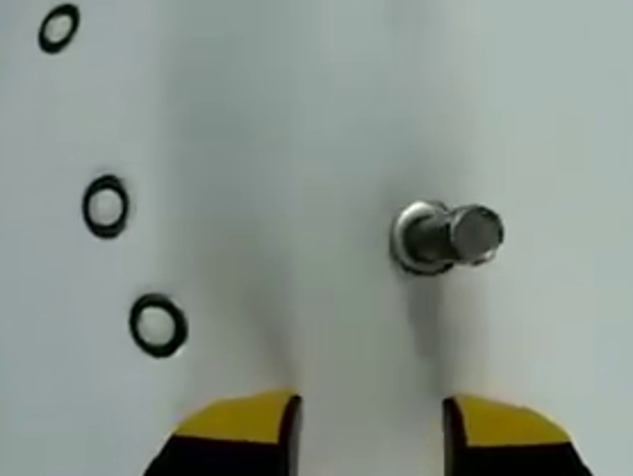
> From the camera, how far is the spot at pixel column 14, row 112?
14 cm
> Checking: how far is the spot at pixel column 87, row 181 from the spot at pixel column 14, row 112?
4 cm
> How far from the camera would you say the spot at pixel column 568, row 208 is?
12 cm
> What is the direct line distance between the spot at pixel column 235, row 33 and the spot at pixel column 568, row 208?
11 cm
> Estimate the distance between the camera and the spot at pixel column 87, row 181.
14 cm
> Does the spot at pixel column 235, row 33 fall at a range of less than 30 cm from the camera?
yes
